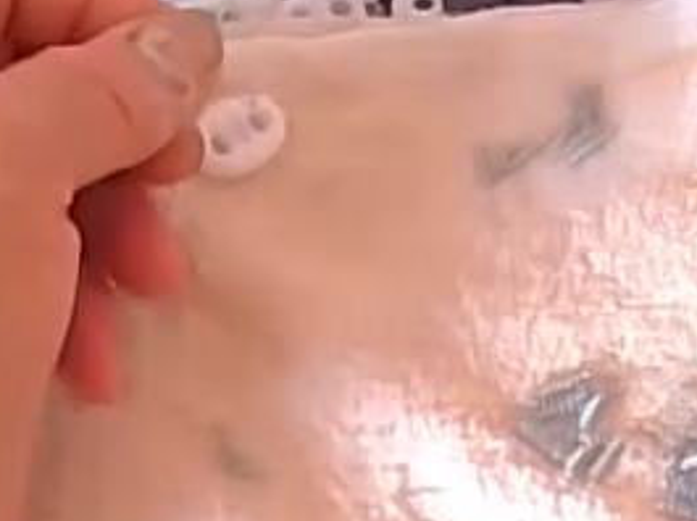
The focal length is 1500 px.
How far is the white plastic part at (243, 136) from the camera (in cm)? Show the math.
Opposite edges: (199, 130), (287, 130)
True size ≈ 1.8 cm
Size in the image = 287 - 199 = 88 px
Distance from the camera = focal length · true size / size in the image = 1500 · 1.8 / 88 = 30.7 cm
